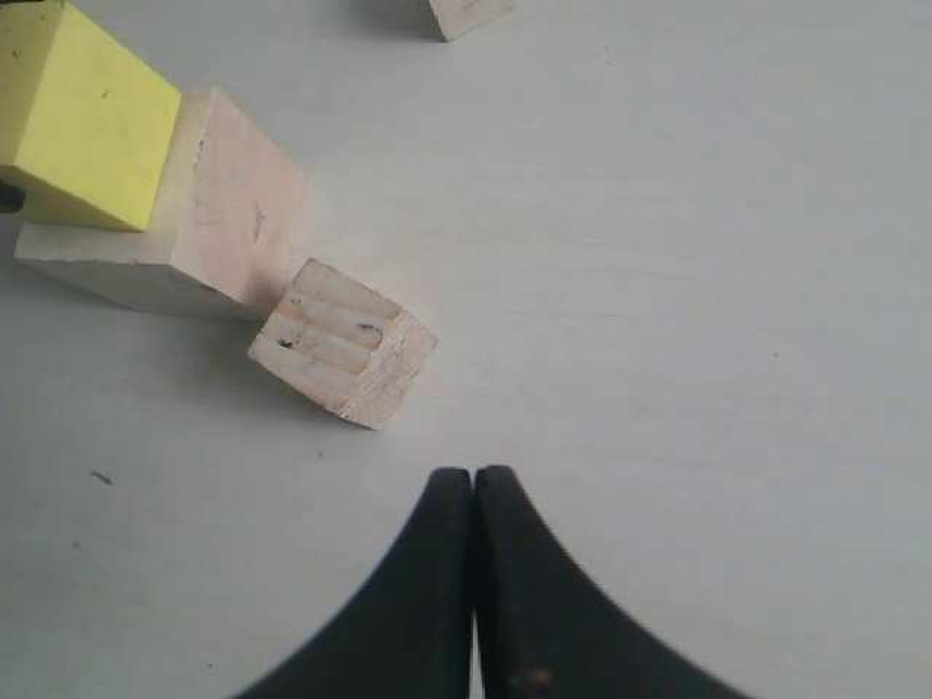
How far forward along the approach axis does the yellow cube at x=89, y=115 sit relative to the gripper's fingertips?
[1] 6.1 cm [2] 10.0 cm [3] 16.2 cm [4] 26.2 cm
3
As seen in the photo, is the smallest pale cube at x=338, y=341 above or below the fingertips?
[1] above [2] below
1
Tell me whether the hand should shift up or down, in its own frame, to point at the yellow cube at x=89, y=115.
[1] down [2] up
2
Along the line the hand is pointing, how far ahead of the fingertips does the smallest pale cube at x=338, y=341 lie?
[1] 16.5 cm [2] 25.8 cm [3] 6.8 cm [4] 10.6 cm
1
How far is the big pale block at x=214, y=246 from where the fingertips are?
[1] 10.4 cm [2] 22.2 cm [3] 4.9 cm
2
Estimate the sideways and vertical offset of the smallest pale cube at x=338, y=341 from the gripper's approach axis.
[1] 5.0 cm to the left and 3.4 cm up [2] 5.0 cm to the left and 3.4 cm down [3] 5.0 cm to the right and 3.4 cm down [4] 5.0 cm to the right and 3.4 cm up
2
